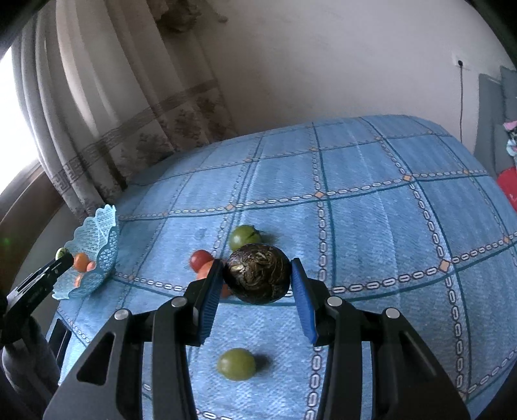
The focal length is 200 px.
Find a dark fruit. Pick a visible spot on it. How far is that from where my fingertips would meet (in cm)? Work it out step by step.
Where the fingertips would meet: pixel (258, 268), depth ≈ 12.9 cm
Dark fruit: pixel (257, 271), depth ≈ 10.6 cm
Ahead = object depth - fingertip depth = 10.6 - 12.9 = -2.3 cm
Right of the fingertips ≈ -0.1 cm
Down from the fingertips ≈ -0.5 cm
Distance = sqrt(ahead^2 + right^2 + down^2) = sqrt((-2.3)^2 + (-0.1)^2 + (-0.5)^2) = 2.4 cm
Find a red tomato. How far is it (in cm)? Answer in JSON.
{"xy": [200, 257], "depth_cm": 20.4}
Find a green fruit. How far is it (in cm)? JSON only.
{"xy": [236, 365], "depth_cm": 11.3}
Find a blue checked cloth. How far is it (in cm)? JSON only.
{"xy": [386, 210], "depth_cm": 18.9}
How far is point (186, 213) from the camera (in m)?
0.31
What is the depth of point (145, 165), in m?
0.60
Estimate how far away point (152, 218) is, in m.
0.33
